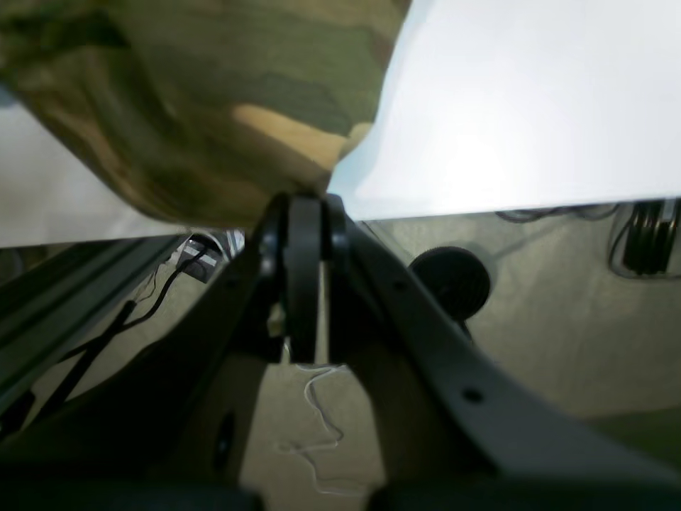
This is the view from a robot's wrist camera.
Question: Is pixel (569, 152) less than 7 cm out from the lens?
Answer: No

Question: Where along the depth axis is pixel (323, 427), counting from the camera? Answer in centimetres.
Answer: 121.1 cm.

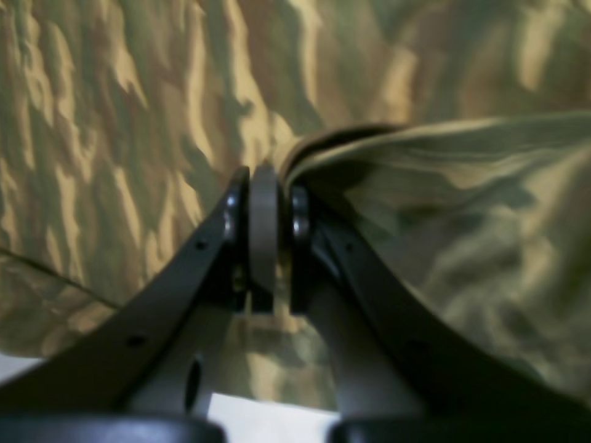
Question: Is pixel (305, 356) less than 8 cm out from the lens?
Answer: No

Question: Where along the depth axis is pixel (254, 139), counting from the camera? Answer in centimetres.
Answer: 19.0 cm.

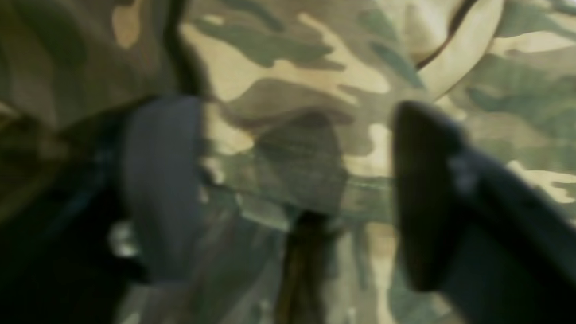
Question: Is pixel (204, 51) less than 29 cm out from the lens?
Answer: Yes

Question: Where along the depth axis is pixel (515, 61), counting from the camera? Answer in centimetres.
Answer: 19.0 cm.

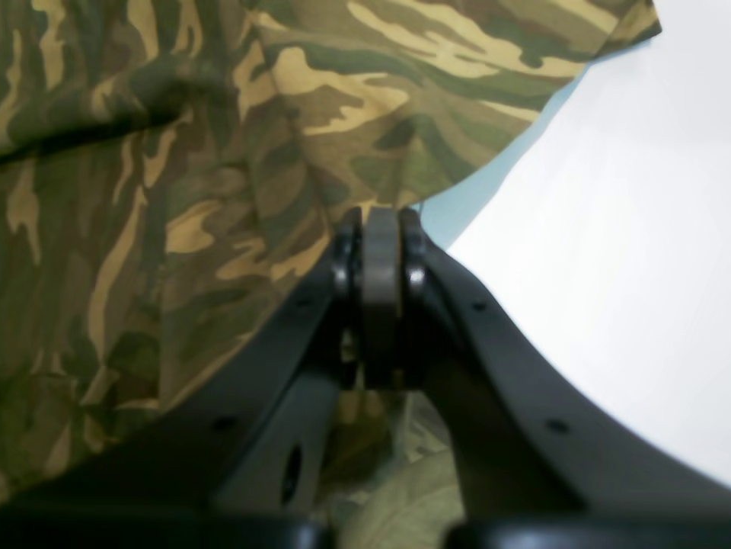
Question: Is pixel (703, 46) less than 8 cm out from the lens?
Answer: No

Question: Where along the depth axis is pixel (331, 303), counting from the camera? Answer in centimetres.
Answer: 8.5 cm.

